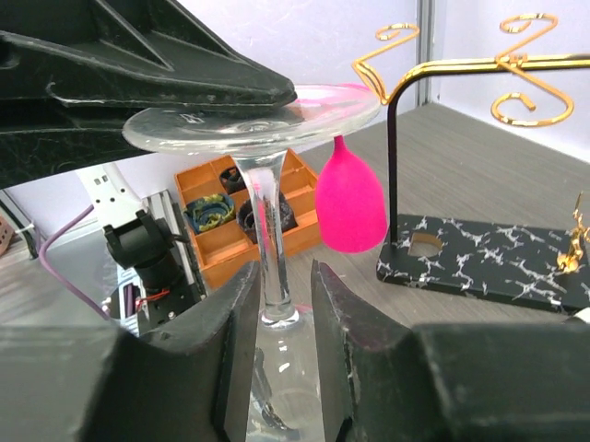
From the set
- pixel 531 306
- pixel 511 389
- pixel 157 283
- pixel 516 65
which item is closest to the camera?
pixel 511 389

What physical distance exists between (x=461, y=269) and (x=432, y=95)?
2.120ft

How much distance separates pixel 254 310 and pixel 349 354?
0.222 feet

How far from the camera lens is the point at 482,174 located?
0.675 m

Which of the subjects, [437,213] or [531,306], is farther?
[437,213]

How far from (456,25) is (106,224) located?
2.749 ft

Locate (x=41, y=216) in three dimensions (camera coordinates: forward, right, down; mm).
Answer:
(767, -533, -18)

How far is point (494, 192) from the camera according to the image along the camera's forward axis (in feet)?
2.064

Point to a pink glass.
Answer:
(349, 198)

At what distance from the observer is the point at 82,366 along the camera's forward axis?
0.032 meters

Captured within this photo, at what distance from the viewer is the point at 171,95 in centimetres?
10.7

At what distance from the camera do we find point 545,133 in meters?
0.715

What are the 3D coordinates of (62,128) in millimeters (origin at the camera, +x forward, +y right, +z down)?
(112, -71, -30)

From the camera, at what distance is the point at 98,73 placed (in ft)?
0.338

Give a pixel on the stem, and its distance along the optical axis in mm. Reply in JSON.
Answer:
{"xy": [267, 239], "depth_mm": 117}

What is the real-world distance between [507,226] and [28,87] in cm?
59.2

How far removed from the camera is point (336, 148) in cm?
36.8

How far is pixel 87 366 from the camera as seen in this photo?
32 mm
